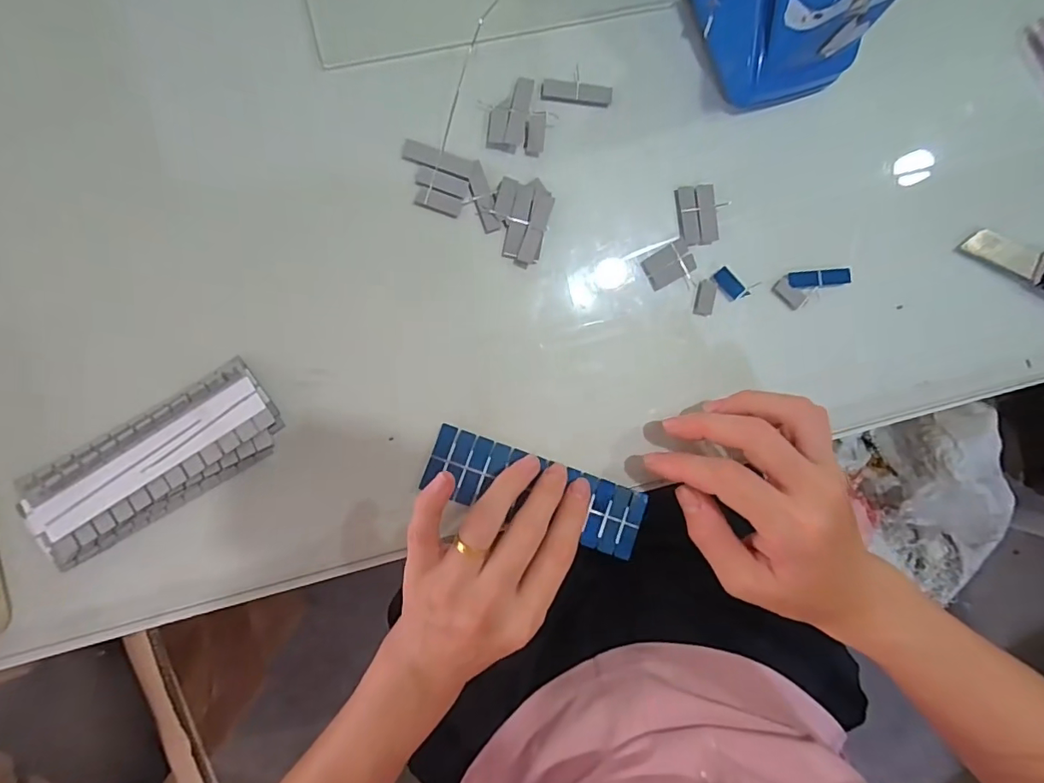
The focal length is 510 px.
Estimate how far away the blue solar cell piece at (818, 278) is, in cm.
30.3
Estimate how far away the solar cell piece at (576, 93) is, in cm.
28.6
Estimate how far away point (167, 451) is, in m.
0.262
